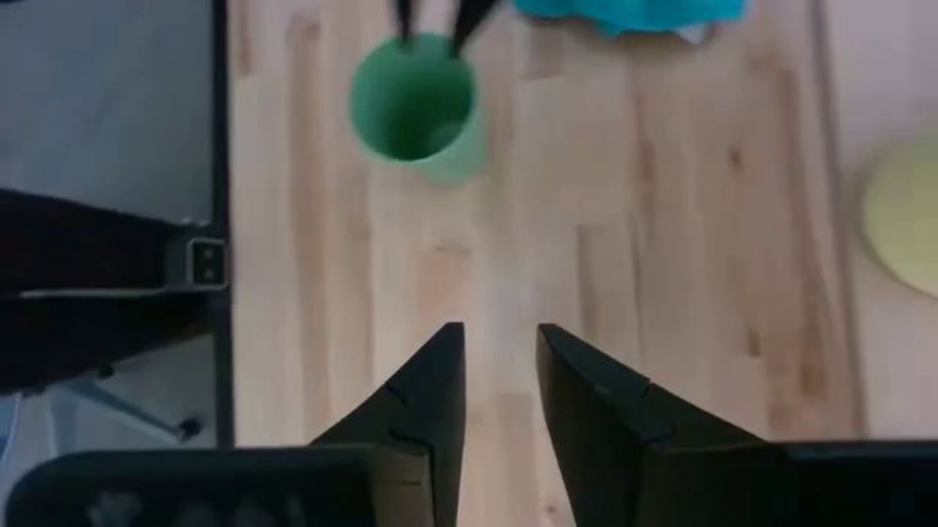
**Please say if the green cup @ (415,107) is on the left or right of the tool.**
left

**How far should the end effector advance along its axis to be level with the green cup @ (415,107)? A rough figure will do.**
12 in

